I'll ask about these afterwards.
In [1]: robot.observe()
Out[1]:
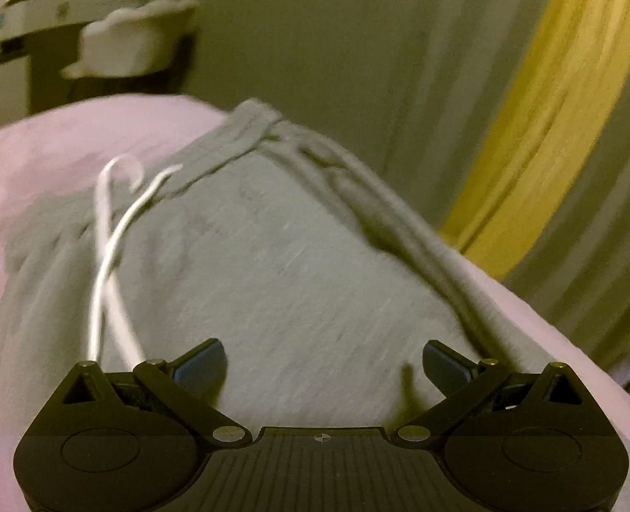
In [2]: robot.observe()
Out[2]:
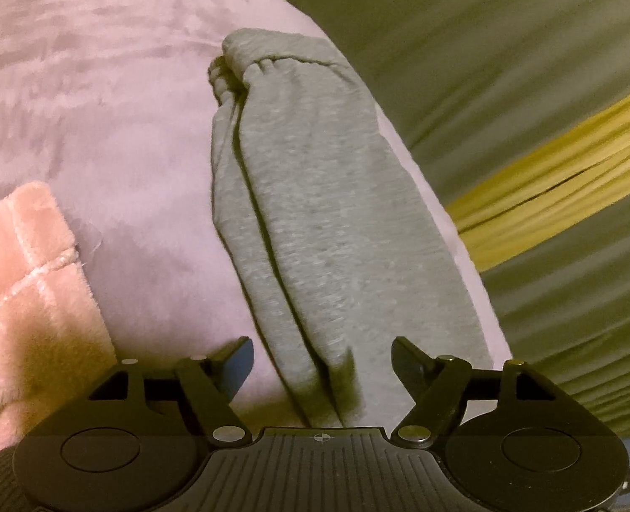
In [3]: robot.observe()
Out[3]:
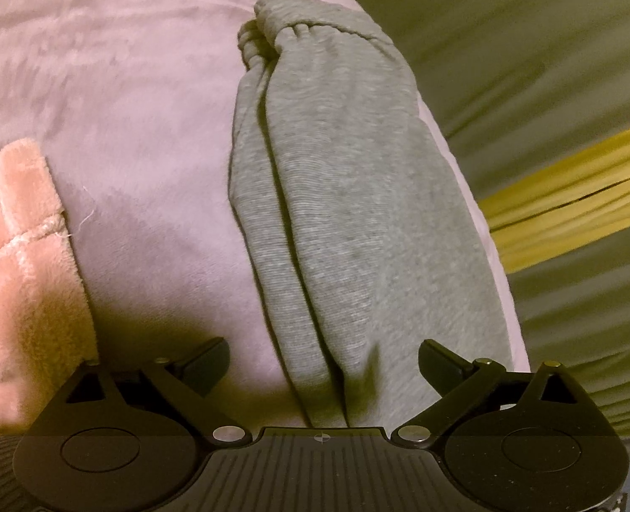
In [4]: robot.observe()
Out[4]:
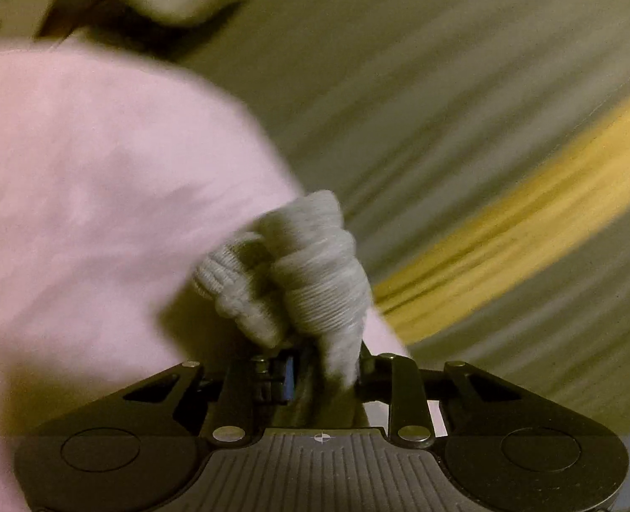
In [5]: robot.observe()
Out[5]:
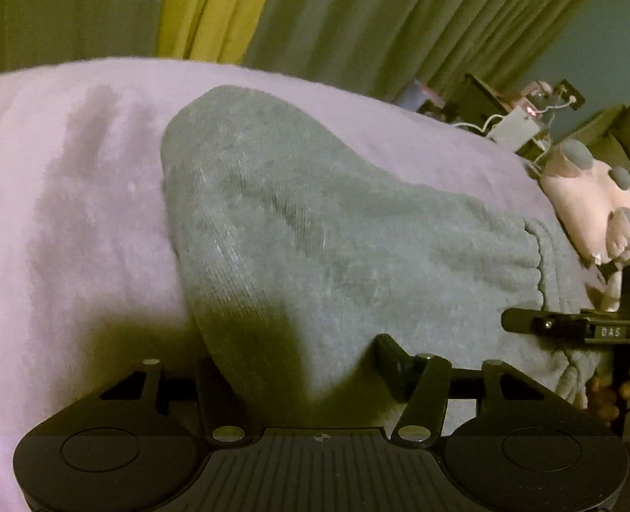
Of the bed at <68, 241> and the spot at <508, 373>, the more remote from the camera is the bed at <68, 241>.
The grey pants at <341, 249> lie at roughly 16.7 centimetres from the camera.
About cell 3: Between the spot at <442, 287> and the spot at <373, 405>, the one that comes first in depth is the spot at <373, 405>.
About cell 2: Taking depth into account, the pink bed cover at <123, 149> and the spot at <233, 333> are 18.2 centimetres apart.
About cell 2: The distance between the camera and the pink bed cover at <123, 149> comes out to 22.1 centimetres.
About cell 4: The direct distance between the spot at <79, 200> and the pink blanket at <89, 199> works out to 1.1 centimetres.
